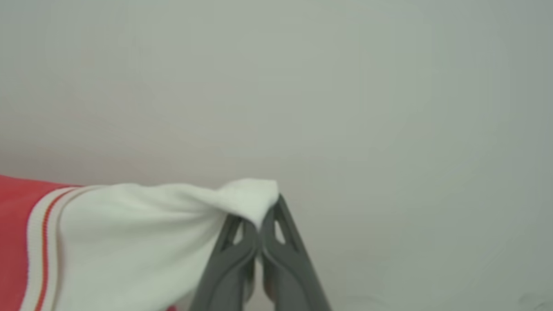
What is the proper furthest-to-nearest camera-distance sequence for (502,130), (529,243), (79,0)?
(529,243)
(502,130)
(79,0)

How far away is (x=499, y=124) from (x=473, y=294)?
19.5 centimetres

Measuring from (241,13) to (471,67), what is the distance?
0.18m

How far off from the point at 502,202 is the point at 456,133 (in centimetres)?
8.9

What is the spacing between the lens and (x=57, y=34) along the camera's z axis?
25.4 cm

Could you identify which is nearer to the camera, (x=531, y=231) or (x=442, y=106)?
(x=442, y=106)

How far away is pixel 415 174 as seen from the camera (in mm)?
302

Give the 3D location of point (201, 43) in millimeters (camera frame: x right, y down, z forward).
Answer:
(-57, -85, 259)

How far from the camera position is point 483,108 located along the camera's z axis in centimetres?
27.8

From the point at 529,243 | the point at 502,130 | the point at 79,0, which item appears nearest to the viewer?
the point at 79,0

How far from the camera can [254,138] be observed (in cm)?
28.9

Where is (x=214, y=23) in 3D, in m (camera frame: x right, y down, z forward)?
(-0.046, -0.097, 0.253)

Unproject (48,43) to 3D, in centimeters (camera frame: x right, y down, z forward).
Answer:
(-17.9, -8.9, 25.7)

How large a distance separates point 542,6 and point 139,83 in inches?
11.92

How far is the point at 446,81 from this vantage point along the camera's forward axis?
27.0 cm

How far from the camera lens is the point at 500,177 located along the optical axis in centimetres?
30.3

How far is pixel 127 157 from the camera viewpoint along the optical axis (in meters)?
0.30

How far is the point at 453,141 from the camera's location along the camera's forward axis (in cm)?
29.0

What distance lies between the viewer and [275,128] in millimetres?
286

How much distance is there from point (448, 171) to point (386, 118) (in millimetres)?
78

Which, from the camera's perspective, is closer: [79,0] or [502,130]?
[79,0]

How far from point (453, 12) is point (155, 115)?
238 millimetres
